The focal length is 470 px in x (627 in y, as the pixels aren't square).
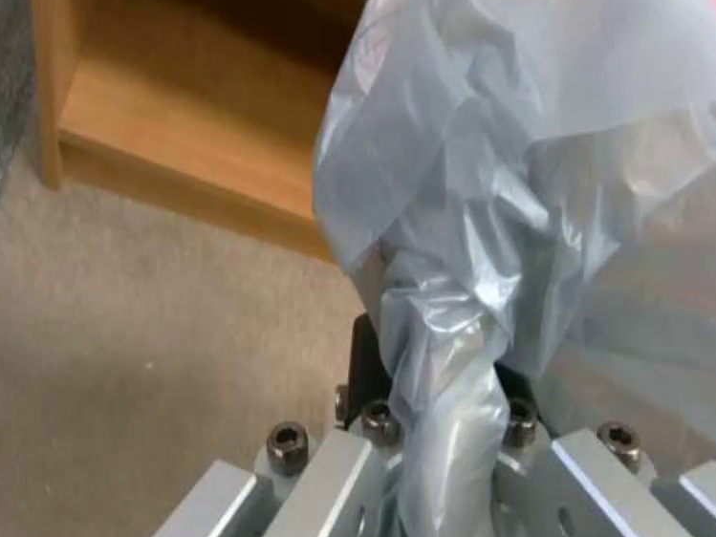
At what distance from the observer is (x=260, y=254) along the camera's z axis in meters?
0.558

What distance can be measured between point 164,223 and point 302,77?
0.753ft

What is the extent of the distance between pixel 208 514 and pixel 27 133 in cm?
53.1

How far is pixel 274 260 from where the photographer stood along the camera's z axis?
1.848 ft

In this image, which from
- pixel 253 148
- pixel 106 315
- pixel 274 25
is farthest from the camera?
pixel 274 25

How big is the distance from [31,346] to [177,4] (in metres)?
0.331

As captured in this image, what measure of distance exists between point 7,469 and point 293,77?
434 mm

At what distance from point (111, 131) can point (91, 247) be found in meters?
0.088

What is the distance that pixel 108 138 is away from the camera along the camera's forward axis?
455 millimetres

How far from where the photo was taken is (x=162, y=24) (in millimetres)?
545

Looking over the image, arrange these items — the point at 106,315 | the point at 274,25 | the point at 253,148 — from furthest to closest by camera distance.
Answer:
the point at 274,25, the point at 253,148, the point at 106,315

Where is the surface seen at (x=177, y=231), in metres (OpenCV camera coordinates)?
(-0.195, -0.030, 0.518)

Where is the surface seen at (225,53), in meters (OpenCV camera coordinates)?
(-0.158, -0.193, 0.574)

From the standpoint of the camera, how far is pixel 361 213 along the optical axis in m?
0.115

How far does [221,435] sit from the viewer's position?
1.507 ft

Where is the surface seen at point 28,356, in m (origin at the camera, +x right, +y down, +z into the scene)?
(-0.283, 0.057, 0.412)

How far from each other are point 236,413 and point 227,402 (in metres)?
0.012

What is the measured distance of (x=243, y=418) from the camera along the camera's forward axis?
1.561ft

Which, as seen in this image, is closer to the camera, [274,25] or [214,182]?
[214,182]

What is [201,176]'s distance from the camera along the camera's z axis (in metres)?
0.487

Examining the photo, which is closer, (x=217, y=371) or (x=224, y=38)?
(x=217, y=371)

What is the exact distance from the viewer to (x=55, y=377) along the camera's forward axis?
41.5cm
